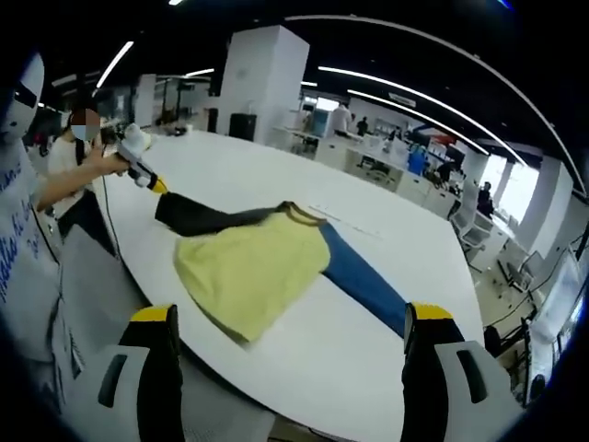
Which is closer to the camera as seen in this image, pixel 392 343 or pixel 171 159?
pixel 392 343

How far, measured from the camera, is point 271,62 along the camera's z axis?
217.8 centimetres

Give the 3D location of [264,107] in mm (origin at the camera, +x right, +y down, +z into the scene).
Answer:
(-402, -1765, 2613)

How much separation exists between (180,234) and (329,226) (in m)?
0.44

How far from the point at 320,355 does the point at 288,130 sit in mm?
2799

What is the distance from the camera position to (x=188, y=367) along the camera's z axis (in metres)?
0.20

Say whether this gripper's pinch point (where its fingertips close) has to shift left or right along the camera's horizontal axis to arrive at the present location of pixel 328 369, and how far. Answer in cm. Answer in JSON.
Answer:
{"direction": "right", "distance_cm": 4.9}

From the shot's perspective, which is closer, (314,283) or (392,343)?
(392,343)

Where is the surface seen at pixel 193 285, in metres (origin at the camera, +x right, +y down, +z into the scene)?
(-0.189, 0.124, 0.332)

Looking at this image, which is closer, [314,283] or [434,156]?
[314,283]

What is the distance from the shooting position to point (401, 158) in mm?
2133

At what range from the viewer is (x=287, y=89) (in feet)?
9.15

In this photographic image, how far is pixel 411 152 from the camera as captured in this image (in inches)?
80.17

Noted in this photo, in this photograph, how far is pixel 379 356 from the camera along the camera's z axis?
268mm

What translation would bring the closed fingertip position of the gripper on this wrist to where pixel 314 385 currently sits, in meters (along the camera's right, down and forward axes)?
(0.025, 0.196, 0.092)

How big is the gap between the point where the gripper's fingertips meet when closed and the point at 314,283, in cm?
29.2

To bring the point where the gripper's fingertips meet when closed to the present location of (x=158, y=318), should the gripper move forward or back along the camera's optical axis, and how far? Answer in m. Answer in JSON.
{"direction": "back", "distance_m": 0.051}

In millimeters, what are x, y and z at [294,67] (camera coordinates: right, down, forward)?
(73, -2667, 2595)

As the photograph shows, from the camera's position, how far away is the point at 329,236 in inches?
22.02

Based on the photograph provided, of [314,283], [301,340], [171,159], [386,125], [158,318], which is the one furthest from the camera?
[386,125]

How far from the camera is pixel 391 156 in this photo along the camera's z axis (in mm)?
2178

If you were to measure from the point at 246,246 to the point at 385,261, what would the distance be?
1.272 ft

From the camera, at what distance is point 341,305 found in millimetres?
367

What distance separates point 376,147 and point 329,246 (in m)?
2.18

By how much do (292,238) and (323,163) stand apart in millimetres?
2231

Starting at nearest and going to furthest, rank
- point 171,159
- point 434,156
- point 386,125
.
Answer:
point 171,159 < point 434,156 < point 386,125

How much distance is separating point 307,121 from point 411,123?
417.7 centimetres
